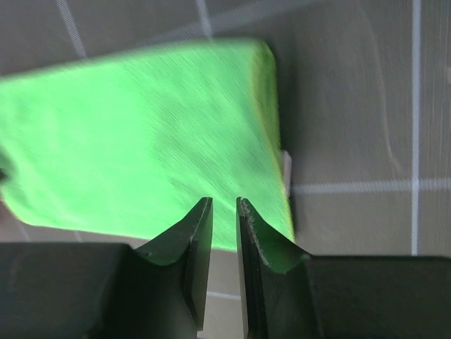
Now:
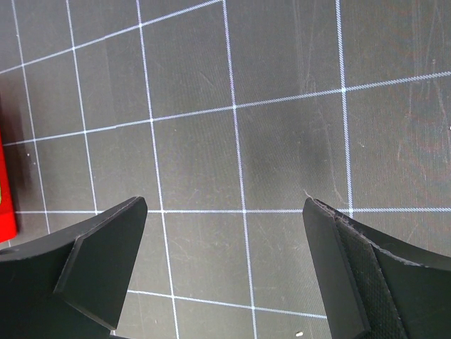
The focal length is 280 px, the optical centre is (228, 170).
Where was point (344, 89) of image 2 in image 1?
out of view
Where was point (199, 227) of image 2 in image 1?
hidden
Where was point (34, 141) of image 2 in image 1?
out of view
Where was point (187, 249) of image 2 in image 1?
hidden
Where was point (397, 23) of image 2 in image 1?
out of view
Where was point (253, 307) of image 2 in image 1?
hidden
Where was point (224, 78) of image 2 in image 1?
out of view
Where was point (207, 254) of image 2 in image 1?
hidden
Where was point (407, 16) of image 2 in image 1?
out of view
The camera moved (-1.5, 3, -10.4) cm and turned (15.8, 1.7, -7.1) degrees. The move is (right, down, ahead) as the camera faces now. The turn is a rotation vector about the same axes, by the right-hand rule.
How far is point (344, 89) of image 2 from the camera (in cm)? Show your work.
Same point in image 1: out of view, so can't triangulate
Depth by eye ≈ 24.6 cm
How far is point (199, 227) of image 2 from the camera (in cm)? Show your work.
Same point in image 1: hidden, so can't triangulate
Depth by eye ≈ 31.8 cm
